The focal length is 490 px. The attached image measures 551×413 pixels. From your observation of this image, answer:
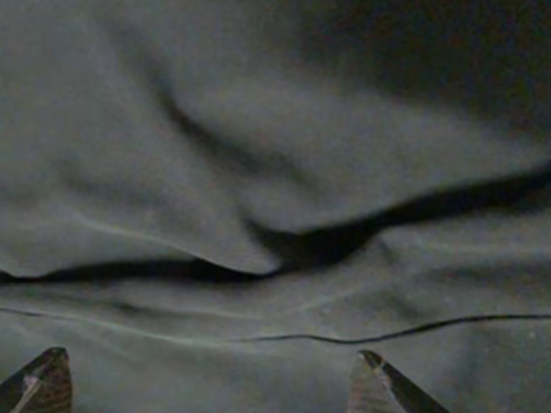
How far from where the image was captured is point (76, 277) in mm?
223

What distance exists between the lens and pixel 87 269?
0.722ft

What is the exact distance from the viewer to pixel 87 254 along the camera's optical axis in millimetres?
217

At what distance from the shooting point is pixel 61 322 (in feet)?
0.754

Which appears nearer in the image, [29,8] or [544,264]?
[544,264]

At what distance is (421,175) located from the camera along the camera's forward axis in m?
0.174

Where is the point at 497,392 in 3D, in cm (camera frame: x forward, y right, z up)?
(18.0, 7.5, -6.4)

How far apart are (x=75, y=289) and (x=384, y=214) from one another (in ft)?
0.469

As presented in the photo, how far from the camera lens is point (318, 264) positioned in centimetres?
18.3

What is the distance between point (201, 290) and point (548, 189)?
0.123m

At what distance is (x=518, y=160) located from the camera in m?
0.164

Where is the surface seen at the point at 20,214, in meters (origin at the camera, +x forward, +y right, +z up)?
(0.222, -0.122, -0.004)

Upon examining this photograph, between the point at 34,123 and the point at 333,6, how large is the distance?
5.39 inches

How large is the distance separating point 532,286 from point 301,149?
88 mm

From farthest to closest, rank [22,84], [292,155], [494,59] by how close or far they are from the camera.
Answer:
[22,84] → [292,155] → [494,59]

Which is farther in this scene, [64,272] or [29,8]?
[64,272]

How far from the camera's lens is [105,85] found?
19.4 centimetres

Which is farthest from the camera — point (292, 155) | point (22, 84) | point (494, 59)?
point (22, 84)

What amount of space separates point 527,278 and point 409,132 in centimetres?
6.1

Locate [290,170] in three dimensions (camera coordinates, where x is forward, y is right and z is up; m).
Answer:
(0.182, 0.005, 0.013)

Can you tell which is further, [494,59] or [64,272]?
[64,272]

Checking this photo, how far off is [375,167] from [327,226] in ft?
0.089

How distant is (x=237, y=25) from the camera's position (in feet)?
0.561
